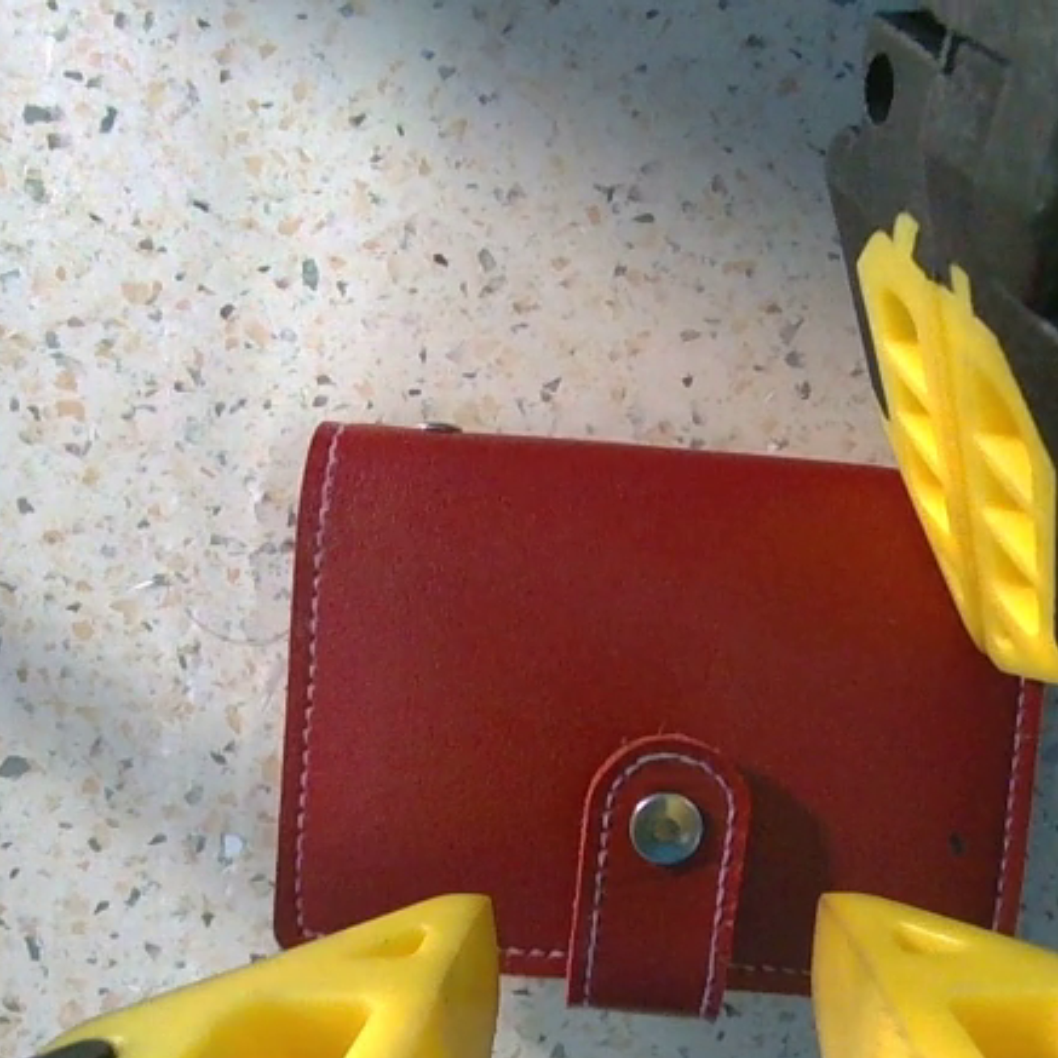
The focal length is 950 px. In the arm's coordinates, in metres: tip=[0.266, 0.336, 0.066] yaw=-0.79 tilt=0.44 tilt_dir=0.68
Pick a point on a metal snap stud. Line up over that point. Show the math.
Metal snap stud: at (667, 821)
Where the gripper would land: (642, 850)
Offset right in the image ≈ 0.004 m
Offset up in the image ≈ 0.004 m
Image right, in the arm's axes = (cos(yaw), sin(yaw)) = (cos(-0.79), sin(-0.79)) = (0.704, -0.710)
Image up, in the arm's axes = (-sin(yaw), cos(yaw)) = (0.710, 0.704)
Move = offset right * image right + offset up * image up = 0.004 * (0.704, -0.710) + 0.004 * (0.710, 0.704) = (0.006, 0.000) m
Target = tip + move = (0.266, 0.336) + (0.006, 0.000) = (0.272, 0.336) m
Distance to move = sqrt(0.006^2 + 0.000^2) = 0.006 m
Already lined up (within 0.02 m)? 0.006 < 0.02, so yes
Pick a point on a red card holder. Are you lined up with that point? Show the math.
Red card holder: at (645, 696)
Where the gripper would land: (642, 850)
Offset right in the image ≈ 0.001 m
Offset up in the image ≈ 0.019 m
Image right, in the arm's axes = (cos(yaw), sin(yaw)) = (cos(-0.79), sin(-0.79)) = (0.704, -0.710)
Image up, in the arm's axes = (-sin(yaw), cos(yaw)) = (0.710, 0.704)
Move = offset right * image right + offset up * image up = 0.001 * (0.704, -0.710) + 0.019 * (0.710, 0.704) = (0.014, 0.013) m
Target = tip + move = (0.266, 0.336) + (0.014, 0.013) = (0.280, 0.349) m
Distance to move = sqrt(0.014^2 + 0.013^2) = 0.019 m
Lined up (within 0.02 m)? 0.019 < 0.02, so yes
